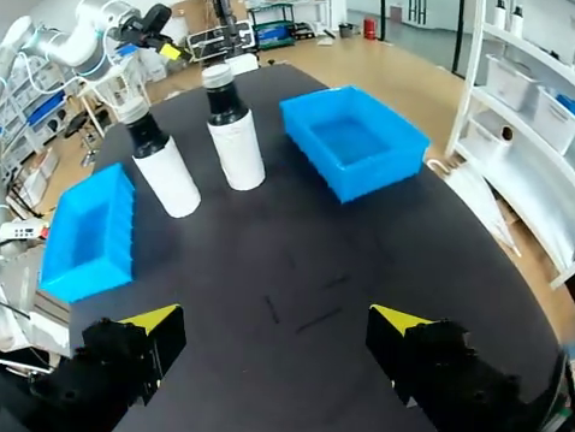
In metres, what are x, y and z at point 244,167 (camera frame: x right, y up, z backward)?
(-0.064, 0.073, -0.377)

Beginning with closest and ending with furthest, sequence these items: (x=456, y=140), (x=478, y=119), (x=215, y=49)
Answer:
1. (x=478, y=119)
2. (x=456, y=140)
3. (x=215, y=49)

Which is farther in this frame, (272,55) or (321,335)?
(272,55)

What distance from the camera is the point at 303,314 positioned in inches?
10.93

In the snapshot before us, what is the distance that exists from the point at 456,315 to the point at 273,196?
315 mm

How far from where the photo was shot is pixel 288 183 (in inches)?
16.19

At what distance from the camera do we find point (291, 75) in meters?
0.713

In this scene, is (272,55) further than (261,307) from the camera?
Yes

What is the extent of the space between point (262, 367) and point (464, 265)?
0.292 metres

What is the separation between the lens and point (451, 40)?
7.404 feet

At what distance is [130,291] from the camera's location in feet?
1.021

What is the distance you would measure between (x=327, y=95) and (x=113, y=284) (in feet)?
1.668

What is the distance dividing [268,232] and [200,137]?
0.322 meters

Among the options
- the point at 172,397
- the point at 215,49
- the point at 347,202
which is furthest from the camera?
the point at 215,49

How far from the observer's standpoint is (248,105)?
0.605 meters

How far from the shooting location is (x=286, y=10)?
3282 mm

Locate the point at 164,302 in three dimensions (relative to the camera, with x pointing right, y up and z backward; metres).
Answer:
(-0.166, -0.116, -0.299)

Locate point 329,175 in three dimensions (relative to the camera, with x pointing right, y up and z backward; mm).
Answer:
(62, 62, -377)

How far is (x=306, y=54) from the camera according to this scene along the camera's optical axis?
3.010 meters

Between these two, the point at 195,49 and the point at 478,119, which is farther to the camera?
the point at 195,49

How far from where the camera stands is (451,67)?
2.528m

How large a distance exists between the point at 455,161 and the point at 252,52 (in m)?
3.118

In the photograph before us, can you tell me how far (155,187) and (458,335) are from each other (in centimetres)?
37.7
